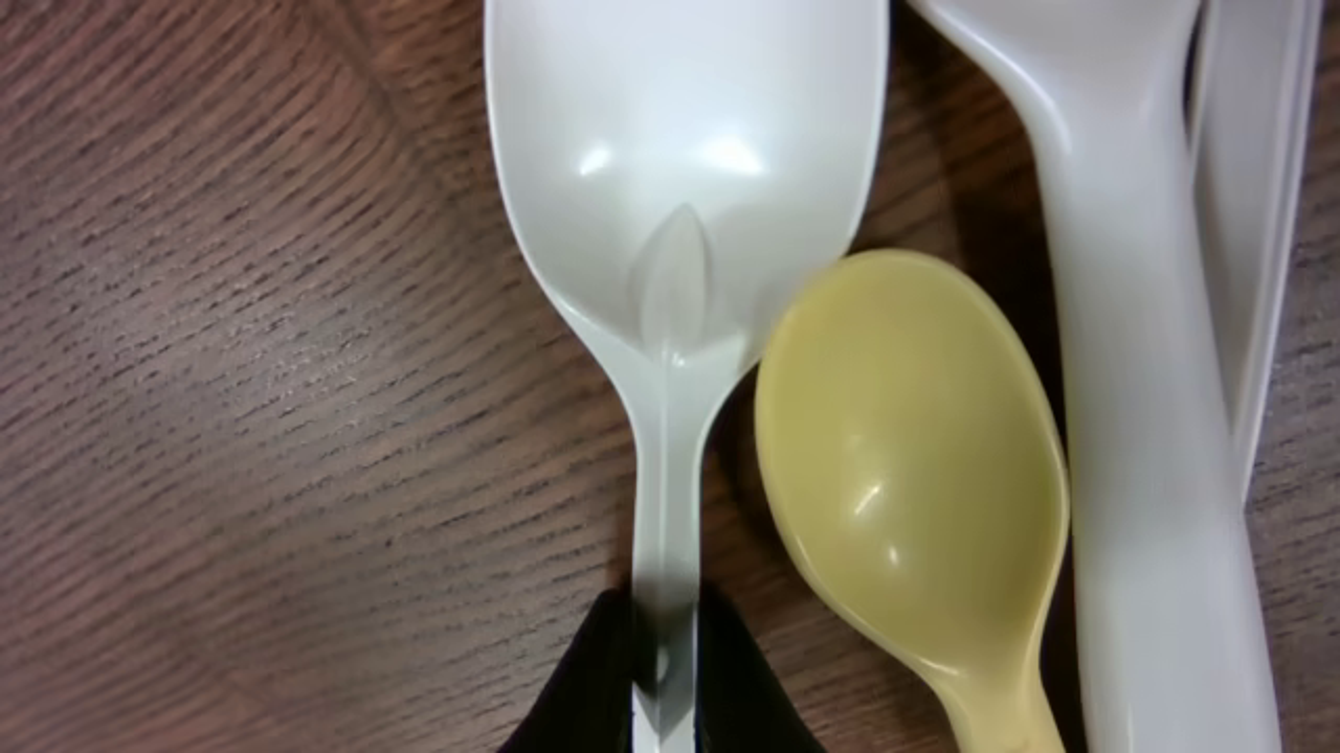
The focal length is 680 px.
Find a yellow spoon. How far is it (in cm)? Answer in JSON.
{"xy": [909, 461], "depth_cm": 7.5}
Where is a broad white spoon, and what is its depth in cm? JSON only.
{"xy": [681, 189], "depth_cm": 7.4}
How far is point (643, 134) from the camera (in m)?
0.07
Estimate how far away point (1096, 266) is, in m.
0.07
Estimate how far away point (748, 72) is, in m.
0.07
